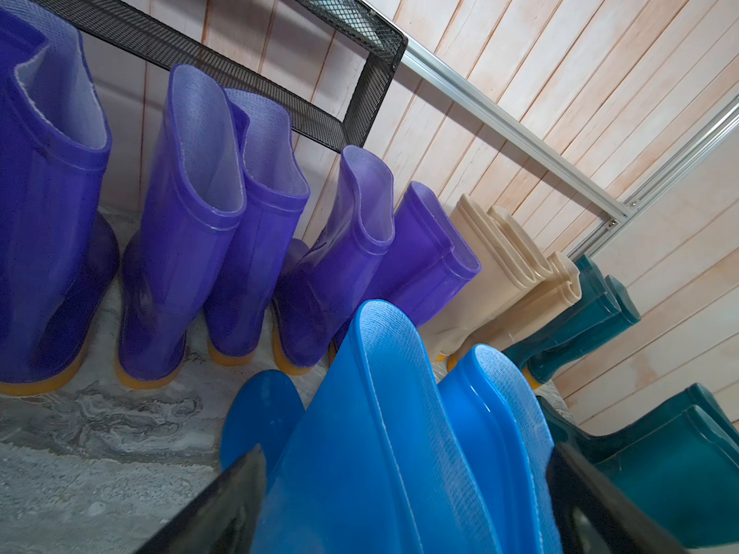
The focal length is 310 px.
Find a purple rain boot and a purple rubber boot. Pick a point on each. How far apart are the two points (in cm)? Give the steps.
Purple rain boot: pixel (194, 208), depth ≈ 18.3 cm
Purple rubber boot: pixel (320, 287), depth ≈ 33.2 cm
Difference across the image ≈ 5.6 cm
Depth difference = 33.2 - 18.3 = 14.9 cm
Distance = √(difference across the image² + depth difference²) = √(5.6² + 14.9²) = 15.9 cm
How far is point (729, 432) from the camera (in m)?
0.41
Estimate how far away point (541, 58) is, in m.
0.51
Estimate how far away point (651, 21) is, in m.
0.51
